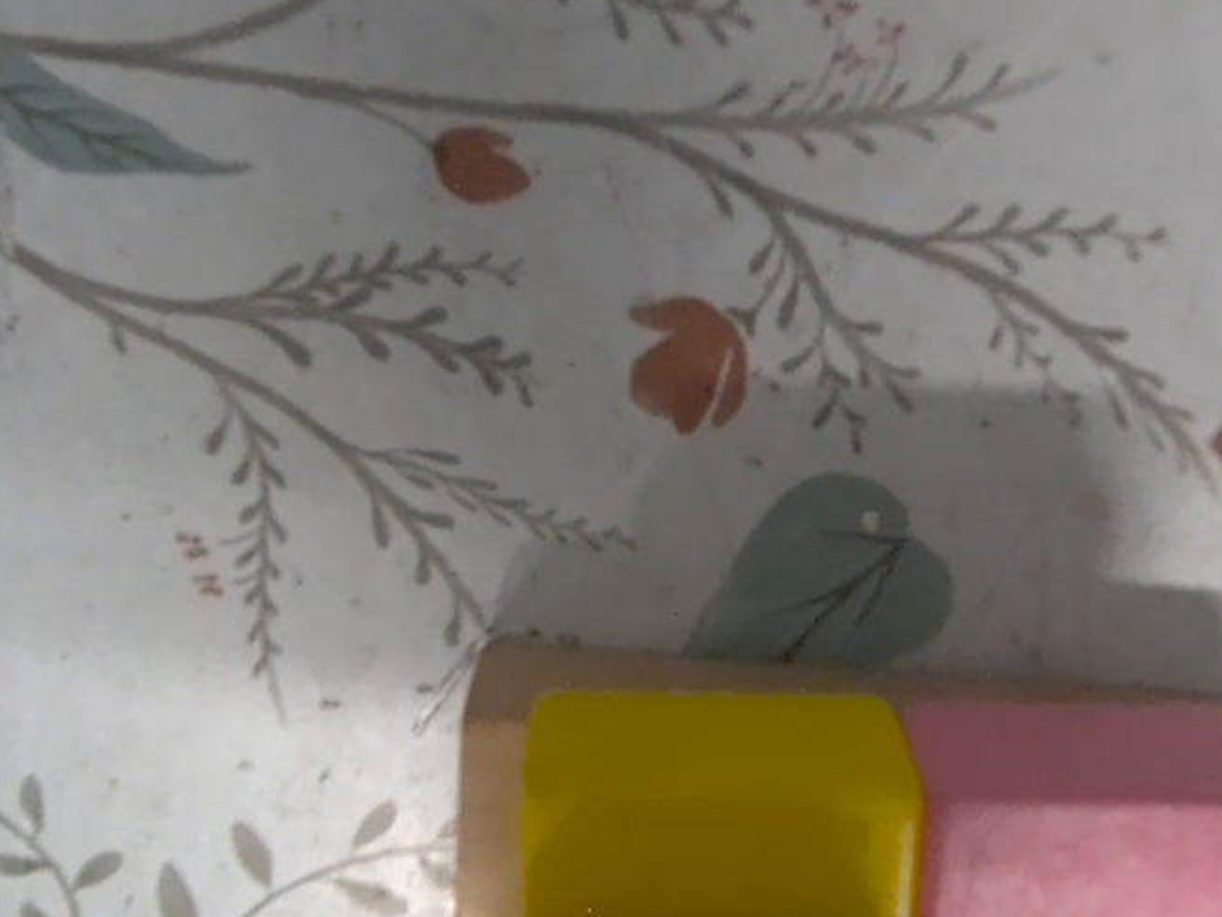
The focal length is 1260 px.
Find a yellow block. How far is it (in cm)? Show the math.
Pixel: (721, 826)
Edge pixels: (520, 816), (919, 845)
Apparent size = √((919 − 520)² + (845 − 816)²) = 400 px
Real size ≈ 3.0 cm
Distance from the camera = focal length × real size / apparent size = 1260 × 3.0 / 400 = 9.4 cm
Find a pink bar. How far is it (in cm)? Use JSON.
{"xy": [1107, 819], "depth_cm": 9.4}
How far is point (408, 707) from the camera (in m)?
0.123
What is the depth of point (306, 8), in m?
0.105
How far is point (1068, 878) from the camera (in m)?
0.096
